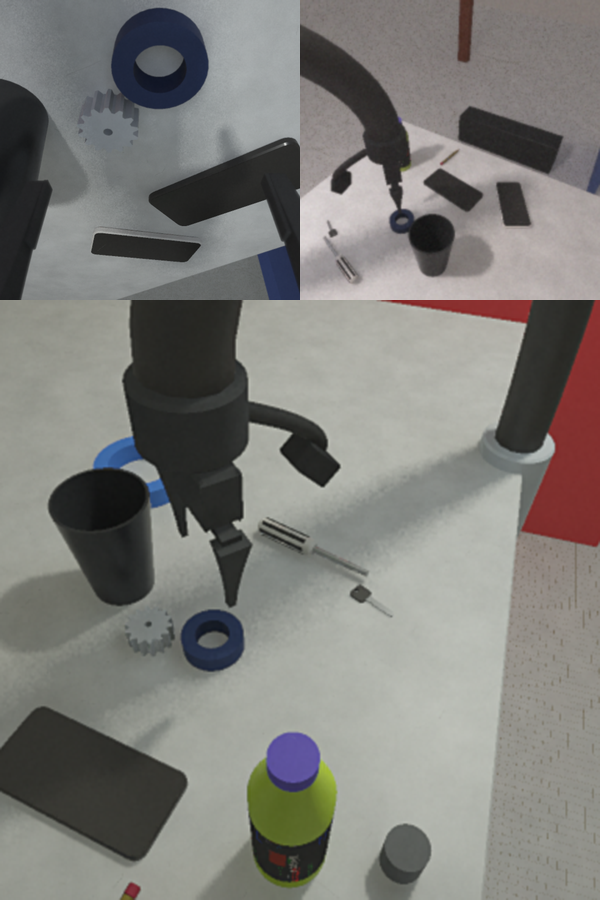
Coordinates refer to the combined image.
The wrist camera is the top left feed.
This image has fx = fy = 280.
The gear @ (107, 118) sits 19 centimeters from the camera.
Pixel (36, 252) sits 40 centimeters from the camera.
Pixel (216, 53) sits 18 centimeters from the camera.
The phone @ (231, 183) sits 27 centimeters from the camera.
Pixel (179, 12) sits 16 centimeters from the camera.
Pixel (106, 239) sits 36 centimeters from the camera.
